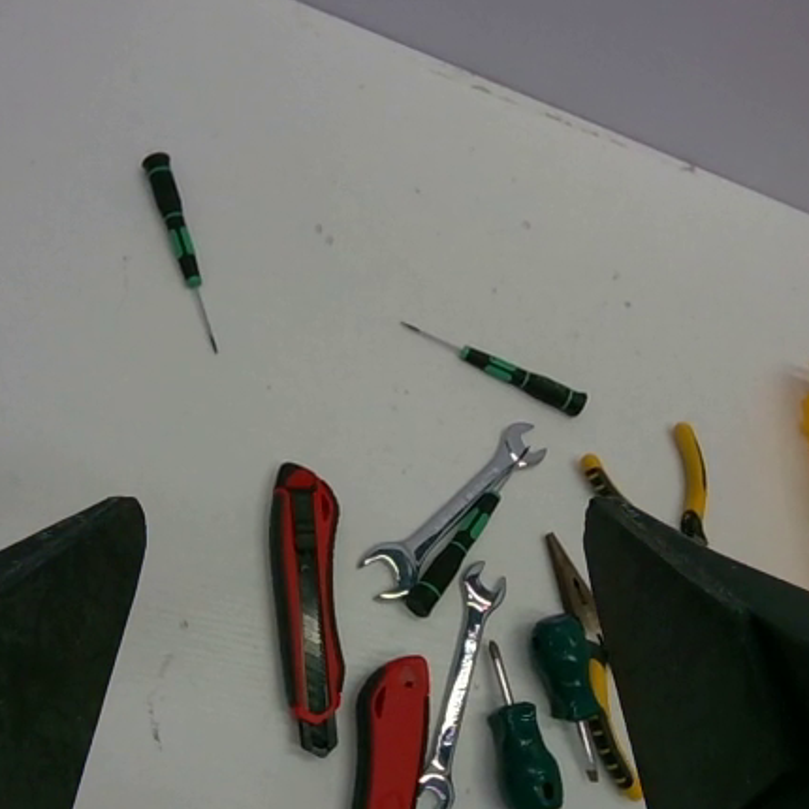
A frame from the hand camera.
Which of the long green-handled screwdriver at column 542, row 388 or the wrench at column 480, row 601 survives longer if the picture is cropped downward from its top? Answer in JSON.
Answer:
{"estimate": "the wrench"}
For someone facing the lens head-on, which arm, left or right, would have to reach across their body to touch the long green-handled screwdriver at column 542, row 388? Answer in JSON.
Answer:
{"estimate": "right"}
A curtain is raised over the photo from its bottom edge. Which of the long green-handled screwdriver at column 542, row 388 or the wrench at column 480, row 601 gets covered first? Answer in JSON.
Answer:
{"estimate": "the wrench"}
